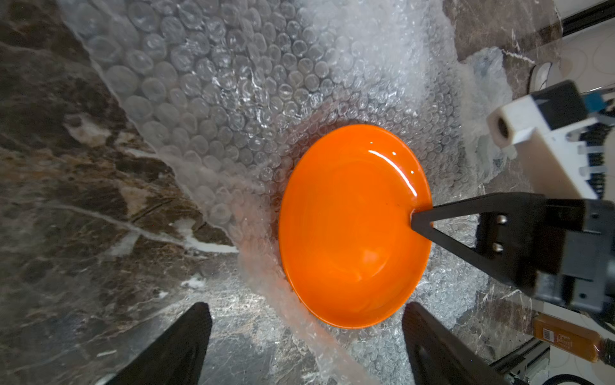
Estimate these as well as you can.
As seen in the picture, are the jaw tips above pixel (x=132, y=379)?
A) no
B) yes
B
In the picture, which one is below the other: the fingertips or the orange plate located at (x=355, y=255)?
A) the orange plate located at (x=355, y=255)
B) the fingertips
B
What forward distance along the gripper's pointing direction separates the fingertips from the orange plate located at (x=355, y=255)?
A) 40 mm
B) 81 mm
B
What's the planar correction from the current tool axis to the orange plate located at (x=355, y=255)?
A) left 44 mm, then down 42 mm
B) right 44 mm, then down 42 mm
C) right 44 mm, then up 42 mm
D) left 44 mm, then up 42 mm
B
